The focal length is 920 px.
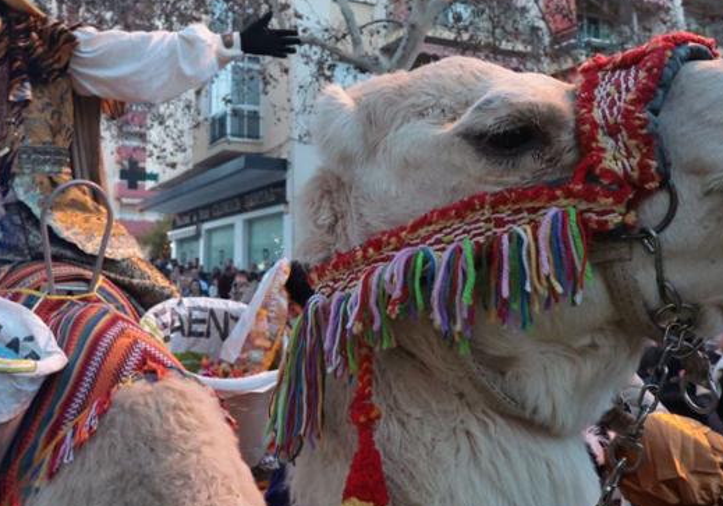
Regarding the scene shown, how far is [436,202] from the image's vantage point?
5.61ft

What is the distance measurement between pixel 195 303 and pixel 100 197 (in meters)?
0.66

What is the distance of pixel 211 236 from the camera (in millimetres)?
33247

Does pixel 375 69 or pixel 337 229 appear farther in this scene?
pixel 375 69

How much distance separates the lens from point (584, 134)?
1.66m

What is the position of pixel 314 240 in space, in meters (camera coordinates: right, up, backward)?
(-0.10, 0.03, -1.92)

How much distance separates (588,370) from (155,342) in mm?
1385

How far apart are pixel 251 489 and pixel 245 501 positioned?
2.2 inches

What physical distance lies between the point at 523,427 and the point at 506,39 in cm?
1370

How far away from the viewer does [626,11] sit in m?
16.5

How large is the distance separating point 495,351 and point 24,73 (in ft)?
8.39

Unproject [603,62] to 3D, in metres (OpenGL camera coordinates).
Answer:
(0.43, 0.35, -1.77)

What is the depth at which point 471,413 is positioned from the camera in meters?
1.66

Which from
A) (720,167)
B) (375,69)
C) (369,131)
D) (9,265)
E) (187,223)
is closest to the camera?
(720,167)

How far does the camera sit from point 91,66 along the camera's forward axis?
3556 mm

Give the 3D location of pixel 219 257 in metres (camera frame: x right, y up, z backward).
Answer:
(-5.06, -0.14, -32.41)

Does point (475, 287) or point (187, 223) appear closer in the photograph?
point (475, 287)

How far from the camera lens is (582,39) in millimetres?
16646

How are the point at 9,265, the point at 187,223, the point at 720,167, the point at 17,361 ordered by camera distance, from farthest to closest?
1. the point at 187,223
2. the point at 9,265
3. the point at 17,361
4. the point at 720,167

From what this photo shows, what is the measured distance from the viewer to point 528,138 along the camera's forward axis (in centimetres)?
170

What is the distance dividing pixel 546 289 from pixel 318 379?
477 mm

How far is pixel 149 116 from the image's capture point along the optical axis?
18.3 metres

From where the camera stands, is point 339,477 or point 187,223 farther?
point 187,223
